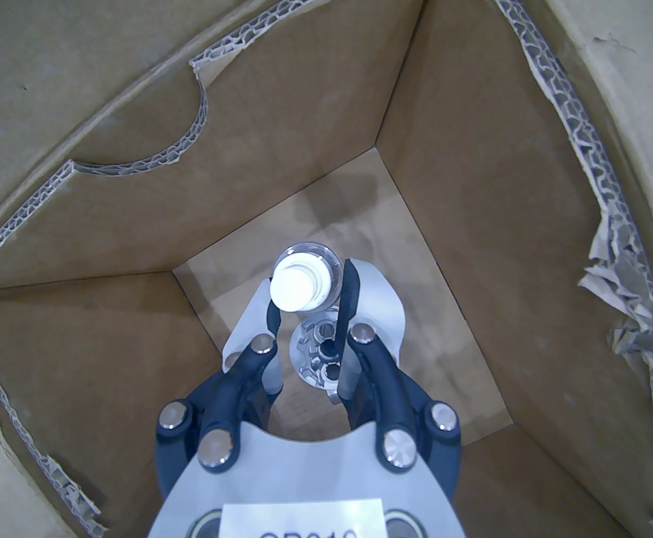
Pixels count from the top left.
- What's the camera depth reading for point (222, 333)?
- approx. 0.228 m
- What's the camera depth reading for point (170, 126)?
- approx. 0.085 m
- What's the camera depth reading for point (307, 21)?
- approx. 0.071 m
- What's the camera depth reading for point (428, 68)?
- approx. 0.101 m
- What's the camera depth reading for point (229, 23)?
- approx. 0.064 m
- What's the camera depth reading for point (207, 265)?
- approx. 0.222 m
